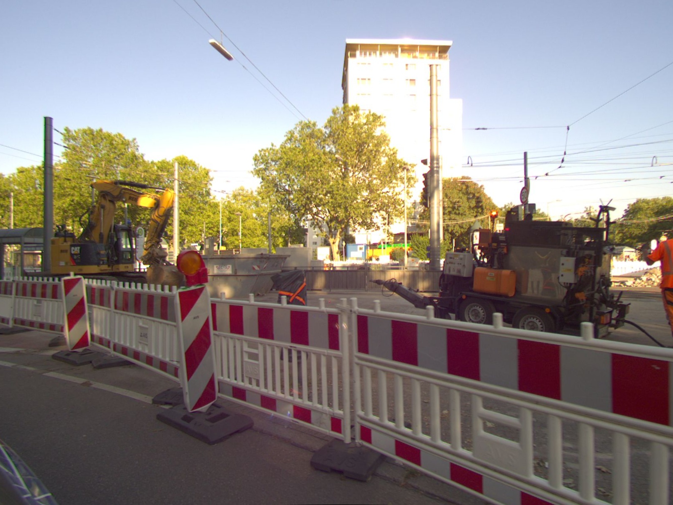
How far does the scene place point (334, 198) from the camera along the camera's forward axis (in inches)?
1731

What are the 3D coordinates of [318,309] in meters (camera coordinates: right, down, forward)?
(-0.49, 1.48, 11.33)

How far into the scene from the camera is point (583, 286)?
6.10 metres

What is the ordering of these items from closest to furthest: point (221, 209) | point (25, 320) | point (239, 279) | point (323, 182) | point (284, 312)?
point (25, 320) < point (284, 312) < point (239, 279) < point (323, 182) < point (221, 209)

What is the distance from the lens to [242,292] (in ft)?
48.2

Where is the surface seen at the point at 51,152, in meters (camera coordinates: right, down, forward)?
(-14.02, -4.80, 20.80)

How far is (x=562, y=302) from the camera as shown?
647 cm

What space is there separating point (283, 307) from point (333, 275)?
14.2 ft

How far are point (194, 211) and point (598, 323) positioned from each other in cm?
6239

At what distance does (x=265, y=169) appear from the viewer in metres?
45.9

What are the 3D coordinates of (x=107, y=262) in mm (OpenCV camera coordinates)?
(-9106, 375, 16805)

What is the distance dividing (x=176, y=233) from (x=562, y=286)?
28111 mm

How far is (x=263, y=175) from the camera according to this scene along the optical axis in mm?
45360

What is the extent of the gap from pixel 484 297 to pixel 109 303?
5.67 metres

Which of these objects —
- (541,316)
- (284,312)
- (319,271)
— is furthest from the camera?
(319,271)

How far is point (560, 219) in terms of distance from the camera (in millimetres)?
6597

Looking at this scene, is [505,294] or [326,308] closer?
[505,294]

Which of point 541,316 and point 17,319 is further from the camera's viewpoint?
point 17,319

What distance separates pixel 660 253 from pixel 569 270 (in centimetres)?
126

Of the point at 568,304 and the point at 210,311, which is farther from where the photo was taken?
the point at 210,311

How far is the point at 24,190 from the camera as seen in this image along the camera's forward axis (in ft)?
213

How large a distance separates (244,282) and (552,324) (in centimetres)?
1056

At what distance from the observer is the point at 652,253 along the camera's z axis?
6064mm
